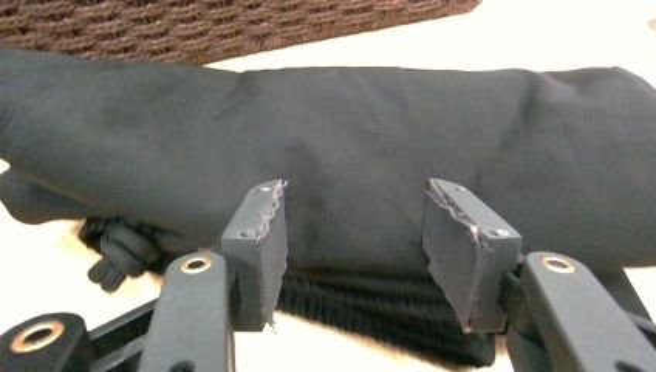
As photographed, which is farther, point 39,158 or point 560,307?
point 39,158

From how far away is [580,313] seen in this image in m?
0.051

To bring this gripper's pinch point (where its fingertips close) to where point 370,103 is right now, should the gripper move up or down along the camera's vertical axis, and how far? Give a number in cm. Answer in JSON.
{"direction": "up", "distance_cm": 4.6}

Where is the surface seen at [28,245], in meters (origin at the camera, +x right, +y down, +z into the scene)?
(-0.157, 0.032, 0.175)

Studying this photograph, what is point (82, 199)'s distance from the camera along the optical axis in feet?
0.447

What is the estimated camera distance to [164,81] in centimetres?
16.7

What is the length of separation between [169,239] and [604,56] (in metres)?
0.285

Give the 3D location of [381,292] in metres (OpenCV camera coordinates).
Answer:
(0.020, 0.039, 0.125)

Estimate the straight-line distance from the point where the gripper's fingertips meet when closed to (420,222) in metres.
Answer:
0.023

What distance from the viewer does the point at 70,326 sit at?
54mm

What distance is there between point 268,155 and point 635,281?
0.481ft

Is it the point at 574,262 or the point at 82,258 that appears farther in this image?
the point at 82,258

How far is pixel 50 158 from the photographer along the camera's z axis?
12.6 centimetres

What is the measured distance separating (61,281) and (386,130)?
0.170 m

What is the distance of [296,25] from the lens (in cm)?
25.8

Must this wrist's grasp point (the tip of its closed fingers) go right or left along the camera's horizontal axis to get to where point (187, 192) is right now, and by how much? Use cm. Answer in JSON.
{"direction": "left", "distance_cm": 5.9}

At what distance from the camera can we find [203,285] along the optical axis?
62mm

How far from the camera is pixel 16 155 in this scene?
0.120 m

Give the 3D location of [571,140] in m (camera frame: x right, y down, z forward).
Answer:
(0.100, -0.019, 0.137)

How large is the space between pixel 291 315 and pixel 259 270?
0.074 m

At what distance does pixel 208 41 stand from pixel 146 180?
0.157 metres

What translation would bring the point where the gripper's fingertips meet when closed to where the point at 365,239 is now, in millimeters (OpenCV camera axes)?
(6, 14, 14)

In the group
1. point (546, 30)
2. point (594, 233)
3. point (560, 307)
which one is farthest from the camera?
point (546, 30)

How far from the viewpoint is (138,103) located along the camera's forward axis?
154 millimetres

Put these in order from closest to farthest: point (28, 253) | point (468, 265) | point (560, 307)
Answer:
point (560, 307), point (468, 265), point (28, 253)

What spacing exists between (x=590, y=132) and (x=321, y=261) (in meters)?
0.123

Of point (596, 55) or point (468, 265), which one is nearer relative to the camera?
point (468, 265)
